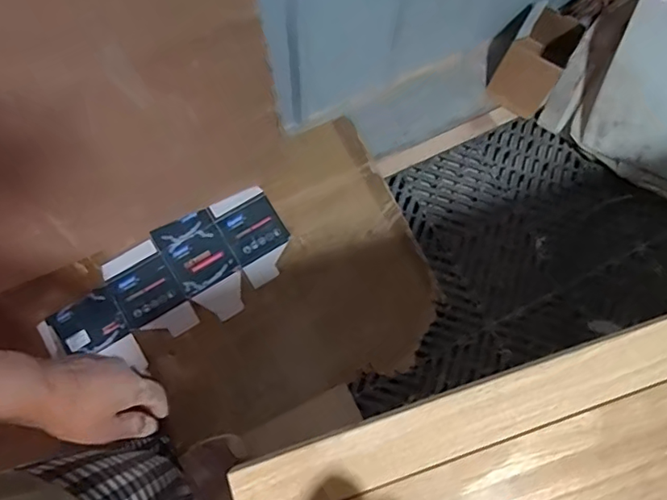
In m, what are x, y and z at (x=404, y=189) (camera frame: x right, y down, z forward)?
(0.160, -0.137, 1.222)

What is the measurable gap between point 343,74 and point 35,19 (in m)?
0.64

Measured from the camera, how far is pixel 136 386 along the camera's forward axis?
1.515 ft

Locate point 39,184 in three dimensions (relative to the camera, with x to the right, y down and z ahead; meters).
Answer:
(-0.480, -0.107, 0.885)

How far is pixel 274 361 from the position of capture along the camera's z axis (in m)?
1.09

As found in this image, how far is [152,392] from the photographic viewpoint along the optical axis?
0.48 metres

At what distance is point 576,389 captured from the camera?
16.12 inches

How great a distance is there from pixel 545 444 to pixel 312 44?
0.84 m

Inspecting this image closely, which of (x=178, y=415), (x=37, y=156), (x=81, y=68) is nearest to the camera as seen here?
(x=81, y=68)

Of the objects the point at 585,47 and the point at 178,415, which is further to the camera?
the point at 585,47

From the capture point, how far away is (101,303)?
43.34 inches

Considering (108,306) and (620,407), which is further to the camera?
(108,306)

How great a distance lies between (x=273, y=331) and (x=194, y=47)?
0.57m

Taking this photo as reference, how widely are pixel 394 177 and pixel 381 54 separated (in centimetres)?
26.4

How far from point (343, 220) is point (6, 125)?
643 millimetres

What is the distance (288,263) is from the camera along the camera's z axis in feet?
3.74

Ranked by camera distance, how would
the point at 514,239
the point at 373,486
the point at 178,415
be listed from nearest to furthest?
the point at 373,486, the point at 178,415, the point at 514,239

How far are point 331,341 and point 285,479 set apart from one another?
73.9 centimetres

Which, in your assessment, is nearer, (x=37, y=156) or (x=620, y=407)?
(x=620, y=407)

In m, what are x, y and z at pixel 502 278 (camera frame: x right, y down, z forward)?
(0.363, 0.062, 1.168)

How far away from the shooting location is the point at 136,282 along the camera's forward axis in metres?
1.12

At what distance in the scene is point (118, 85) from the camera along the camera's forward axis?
768mm

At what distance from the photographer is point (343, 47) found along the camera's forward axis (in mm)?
1066
